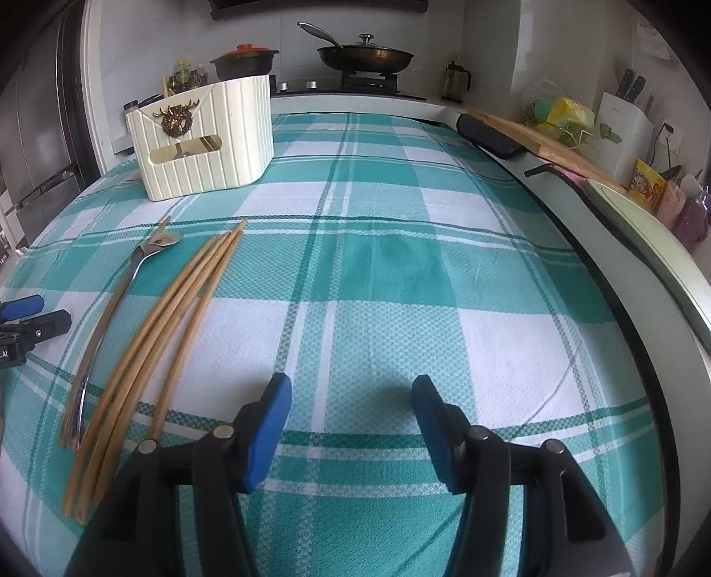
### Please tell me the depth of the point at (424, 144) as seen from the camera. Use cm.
40.9 cm

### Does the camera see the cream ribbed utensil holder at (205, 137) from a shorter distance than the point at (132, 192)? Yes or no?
yes

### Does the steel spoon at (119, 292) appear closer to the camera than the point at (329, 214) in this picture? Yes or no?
yes

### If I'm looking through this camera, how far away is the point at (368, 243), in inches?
7.8 in

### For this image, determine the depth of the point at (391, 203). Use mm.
243 mm

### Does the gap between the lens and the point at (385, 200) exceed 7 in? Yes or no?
yes

